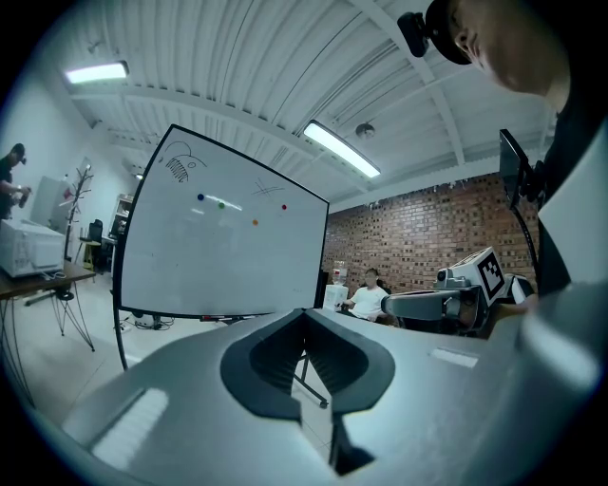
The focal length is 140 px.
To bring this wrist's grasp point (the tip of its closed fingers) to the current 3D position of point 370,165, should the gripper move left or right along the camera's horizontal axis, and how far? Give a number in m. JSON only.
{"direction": "right", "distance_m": 0.857}

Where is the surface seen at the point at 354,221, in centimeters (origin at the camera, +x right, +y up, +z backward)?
(102.7, 41.2, -283.3)

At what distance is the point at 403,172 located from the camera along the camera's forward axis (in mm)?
2080

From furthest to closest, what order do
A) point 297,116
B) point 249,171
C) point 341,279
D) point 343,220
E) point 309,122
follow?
point 343,220 → point 341,279 → point 297,116 → point 309,122 → point 249,171

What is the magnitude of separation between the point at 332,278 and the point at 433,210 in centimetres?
212.4

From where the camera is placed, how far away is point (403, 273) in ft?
6.008

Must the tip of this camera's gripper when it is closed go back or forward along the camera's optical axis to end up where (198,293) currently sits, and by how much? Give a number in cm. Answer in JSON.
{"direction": "forward", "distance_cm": 45.8}

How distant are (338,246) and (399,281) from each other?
1464 millimetres

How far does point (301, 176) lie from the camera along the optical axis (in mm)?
2841

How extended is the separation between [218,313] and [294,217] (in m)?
0.732

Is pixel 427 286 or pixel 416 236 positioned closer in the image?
pixel 427 286

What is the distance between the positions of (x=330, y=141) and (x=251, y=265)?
151.5cm

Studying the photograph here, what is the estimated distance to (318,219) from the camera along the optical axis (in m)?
1.130

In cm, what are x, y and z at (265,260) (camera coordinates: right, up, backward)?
(-22.9, -11.1, -81.9)

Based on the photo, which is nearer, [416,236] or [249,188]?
[249,188]

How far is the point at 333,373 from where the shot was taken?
0.212 feet

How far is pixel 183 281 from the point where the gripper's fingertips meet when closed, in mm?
711

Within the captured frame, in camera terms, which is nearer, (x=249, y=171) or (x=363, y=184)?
(x=249, y=171)

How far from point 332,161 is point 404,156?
1149 millimetres

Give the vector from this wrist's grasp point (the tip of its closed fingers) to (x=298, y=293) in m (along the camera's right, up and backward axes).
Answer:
(-0.050, -0.318, -0.874)

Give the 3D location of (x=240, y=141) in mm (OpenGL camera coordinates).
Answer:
(-1075, 1686, -2016)

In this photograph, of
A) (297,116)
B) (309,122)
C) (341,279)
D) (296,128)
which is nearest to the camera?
(309,122)

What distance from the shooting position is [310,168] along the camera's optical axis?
8.333ft

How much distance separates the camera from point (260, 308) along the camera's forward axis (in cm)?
78.5

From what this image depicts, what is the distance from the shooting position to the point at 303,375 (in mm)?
997

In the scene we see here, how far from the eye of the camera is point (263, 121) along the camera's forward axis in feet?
5.262

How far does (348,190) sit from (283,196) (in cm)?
254.8
